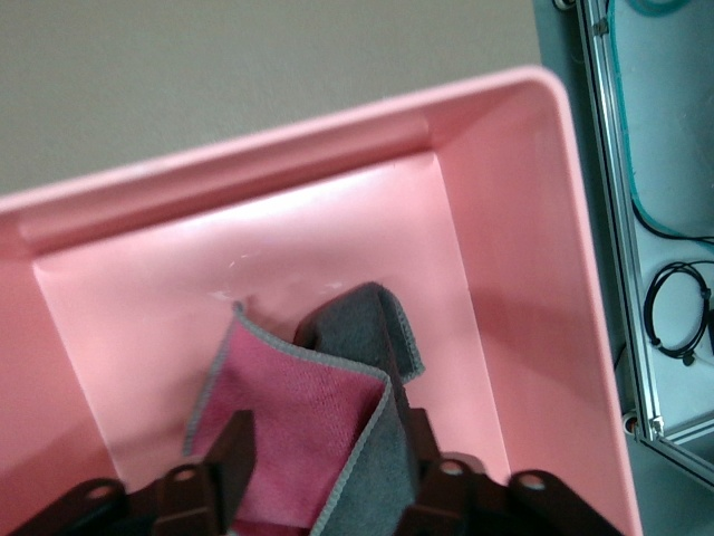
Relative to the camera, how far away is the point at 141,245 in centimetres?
21.8

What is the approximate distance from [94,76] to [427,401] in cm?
25.0

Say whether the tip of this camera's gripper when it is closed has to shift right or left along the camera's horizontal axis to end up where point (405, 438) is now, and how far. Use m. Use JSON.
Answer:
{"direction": "right", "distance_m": 0.028}

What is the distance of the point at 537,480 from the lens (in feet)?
0.34

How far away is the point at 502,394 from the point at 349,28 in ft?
0.75

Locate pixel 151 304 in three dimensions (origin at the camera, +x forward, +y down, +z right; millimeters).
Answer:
(221, 18, -107)

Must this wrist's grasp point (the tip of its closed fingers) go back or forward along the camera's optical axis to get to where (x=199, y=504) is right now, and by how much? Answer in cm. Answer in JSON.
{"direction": "back", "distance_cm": 6.9}

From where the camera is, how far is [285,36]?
22.4 centimetres

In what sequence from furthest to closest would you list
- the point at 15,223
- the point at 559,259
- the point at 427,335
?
1. the point at 427,335
2. the point at 559,259
3. the point at 15,223

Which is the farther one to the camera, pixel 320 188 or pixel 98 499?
pixel 320 188

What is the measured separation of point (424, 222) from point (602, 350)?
0.384 ft

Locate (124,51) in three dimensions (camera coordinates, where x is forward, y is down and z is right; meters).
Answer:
(0.210, -0.107, -0.116)

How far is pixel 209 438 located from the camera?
0.624 feet

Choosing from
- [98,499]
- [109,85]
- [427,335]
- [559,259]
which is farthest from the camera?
[427,335]

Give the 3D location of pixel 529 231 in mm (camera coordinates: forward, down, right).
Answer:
(184, -16, 73)

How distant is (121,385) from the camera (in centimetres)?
22.2

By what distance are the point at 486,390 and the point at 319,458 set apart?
0.478 ft

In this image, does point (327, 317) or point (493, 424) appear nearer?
point (327, 317)

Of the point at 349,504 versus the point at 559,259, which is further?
the point at 559,259

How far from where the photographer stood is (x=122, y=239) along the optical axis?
0.22m

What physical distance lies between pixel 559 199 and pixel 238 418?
0.14m

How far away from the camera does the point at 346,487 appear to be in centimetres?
15.1

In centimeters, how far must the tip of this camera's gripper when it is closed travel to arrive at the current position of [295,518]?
3.3

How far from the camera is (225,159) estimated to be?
0.14 m

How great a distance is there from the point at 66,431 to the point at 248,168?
0.503 ft

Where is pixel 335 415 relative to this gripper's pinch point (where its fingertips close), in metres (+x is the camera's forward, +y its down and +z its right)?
(0.004, -0.003, 0.001)

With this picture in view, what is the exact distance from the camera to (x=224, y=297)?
226 mm
